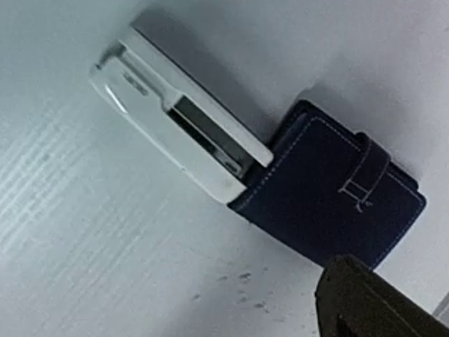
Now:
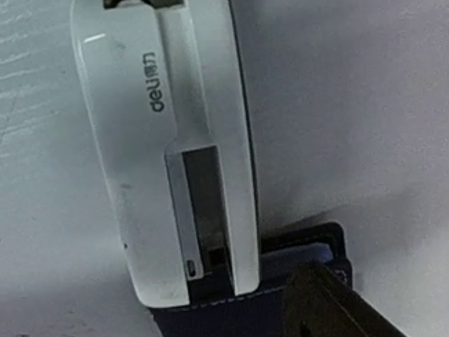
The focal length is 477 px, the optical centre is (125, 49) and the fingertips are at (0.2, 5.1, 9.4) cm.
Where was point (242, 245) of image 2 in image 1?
[249, 144]
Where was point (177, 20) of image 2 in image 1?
[128, 54]
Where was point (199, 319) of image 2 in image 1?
[268, 198]
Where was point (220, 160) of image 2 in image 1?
[192, 100]
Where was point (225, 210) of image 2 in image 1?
[224, 129]
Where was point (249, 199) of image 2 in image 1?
[226, 114]
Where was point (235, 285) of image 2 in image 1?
[262, 163]
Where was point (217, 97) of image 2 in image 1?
[165, 72]
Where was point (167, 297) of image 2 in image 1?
[229, 188]
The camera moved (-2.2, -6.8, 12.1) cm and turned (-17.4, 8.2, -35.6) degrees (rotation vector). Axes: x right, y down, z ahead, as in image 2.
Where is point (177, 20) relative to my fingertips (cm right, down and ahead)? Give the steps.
Same point in image 1: (128, 54)
Lens distortion: small
Corrected for the turn = (128, 54) rotated by (17.4, -8.2, 35.6) degrees = (104, -107)
Disparity in y = -107 - 20 = -127 px
Pixels from centre = -107 - 49 = -156 px
Depth = (focal length * move down - pixels from centre * move ahead) / disparity = (477 * (-6.8) - (-156) * 12.1) / (-127) = (-3243.6 - (-1887.6)) / (-127) = -1356 / (-127) = 10.7 cm
Right of the camera = (x - centre x) * depth / focal length = (177 - 125) * 10.7 / 477 = 1.2 cm
Down from the camera = (y - centre y) * depth / focal length = (20 - 49) * 10.7 / 477 = -0.7 cm
From the fingertips = (right, down, depth) - fingertips = (1.2, -0.7, 10.7) - (0.2, 5.1, 9.4) = (1.0, -5.8, 1.3) cm
Between the fingers? no
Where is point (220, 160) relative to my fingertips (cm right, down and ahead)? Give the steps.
Same point in image 1: (192, 100)
Lens distortion: small
Corrected for the turn = (192, 100) rotated by (17.4, -8.2, 35.6) degrees = (129, -28)
Disparity in y = -28 - 160 = -188 px
Pixels from centre = -28 - 49 = -77 px
Depth = (focal length * move down - pixels from centre * move ahead) / disparity = (477 * (-6.8) - (-77) * 12.1) / (-188) = (-3243.6 - (-931.7)) / (-188) = -2311.9 / (-188) = 12.3 cm
Right of the camera = (x - centre x) * depth / focal length = (220 - 125) * 12.3 / 477 = 2.4 cm
Down from the camera = (y - centre y) * depth / focal length = (160 - 49) * 12.3 / 477 = 2.9 cm
From the fingertips = (right, down, depth) - fingertips = (2.4, 2.9, 12.3) - (0.2, 5.1, 9.4) = (2.2, -2.2, 2.9) cm
Between the fingers? no
